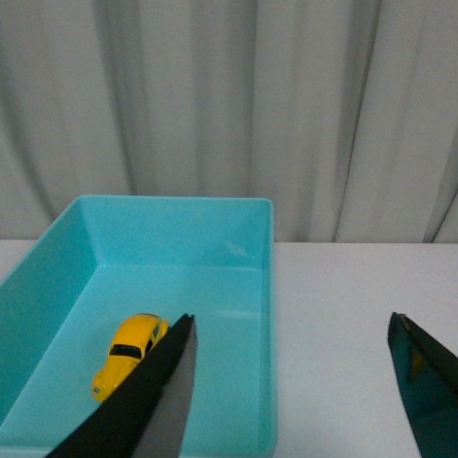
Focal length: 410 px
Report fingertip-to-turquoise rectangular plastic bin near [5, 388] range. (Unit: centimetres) 35.4 cm
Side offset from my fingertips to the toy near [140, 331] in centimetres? left: 11.2 cm
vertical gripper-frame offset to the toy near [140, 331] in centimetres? down: 21.0 cm
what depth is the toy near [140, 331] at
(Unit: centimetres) 39.1 cm
